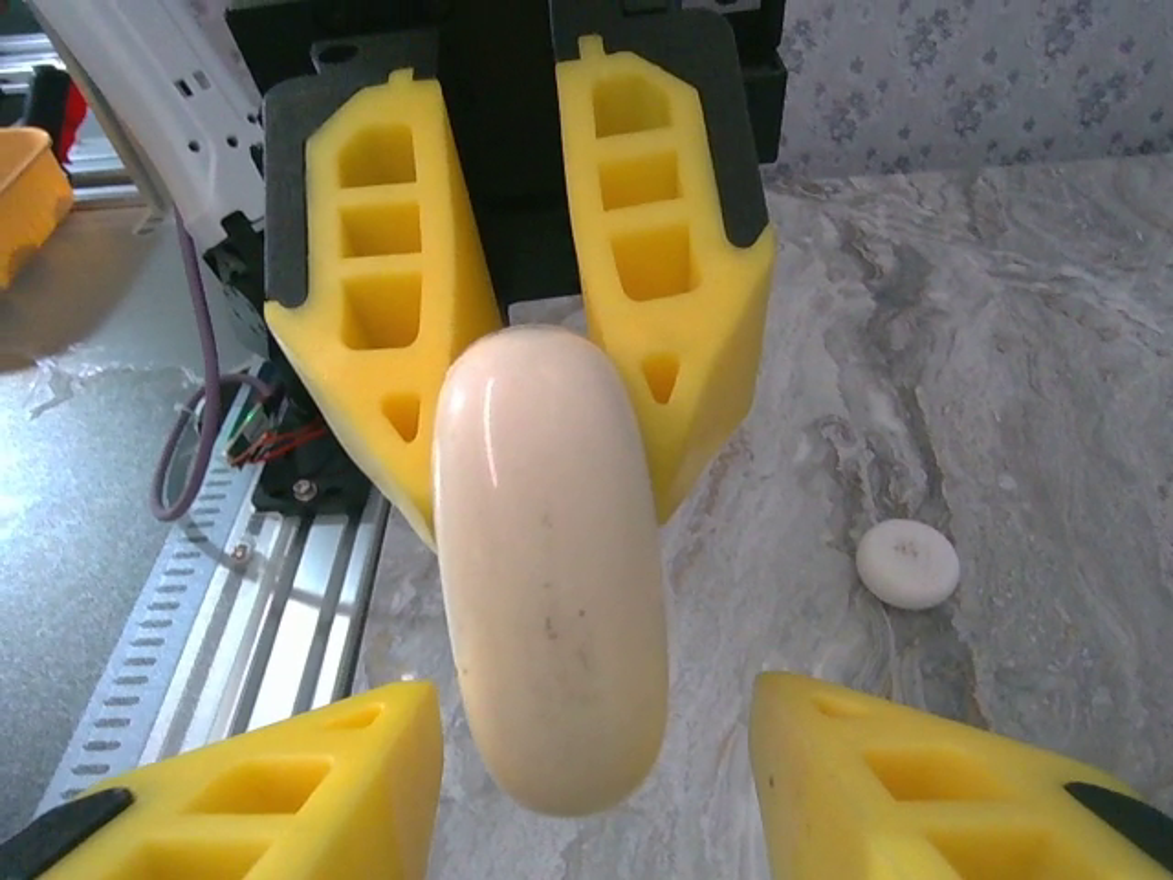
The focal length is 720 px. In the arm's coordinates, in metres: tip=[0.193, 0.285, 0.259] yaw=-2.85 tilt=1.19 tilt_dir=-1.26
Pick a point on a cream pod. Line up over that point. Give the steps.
Cream pod: at (547, 536)
Spot straight below the gripper: (597, 711)
Offset right in the image: about -0.004 m
Offset up in the image: about 0.002 m
Image right, in the arm's axes = (cos(yaw), sin(yaw)) = (cos(-2.85), sin(-2.85)) = (-0.958, -0.287)
Image up, in the arm's axes = (-sin(yaw), cos(yaw)) = (0.287, -0.958)
Move = offset right * image right + offset up * image up = -0.004 * (-0.958, -0.287) + 0.002 * (0.287, -0.958) = (0.004, -0.001) m
Goal = tip + move = (0.193, 0.285) + (0.004, -0.001) = (0.197, 0.284) m
Length of the move = sqrt(0.004^2 + (-0.001)^2) = 0.004 m
Lined up before the move (within 0.02 m)? 0.004 < 0.02, so yes
